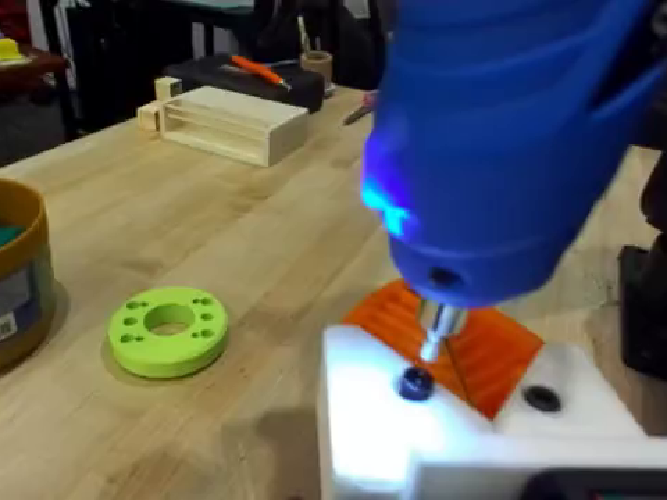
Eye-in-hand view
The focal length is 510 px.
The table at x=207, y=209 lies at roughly fifty-six centimetres from the camera.
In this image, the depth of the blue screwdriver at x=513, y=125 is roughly ten centimetres.
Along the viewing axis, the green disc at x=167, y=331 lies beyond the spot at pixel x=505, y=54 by thirty centimetres.
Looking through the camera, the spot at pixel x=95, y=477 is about twenty-nine centimetres away.
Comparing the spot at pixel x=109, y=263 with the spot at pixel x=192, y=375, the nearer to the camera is the spot at pixel x=192, y=375.
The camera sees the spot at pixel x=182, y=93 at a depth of seventy-four centimetres.
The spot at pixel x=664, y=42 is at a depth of ten centimetres.
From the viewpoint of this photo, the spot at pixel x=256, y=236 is fifty-three centimetres away.
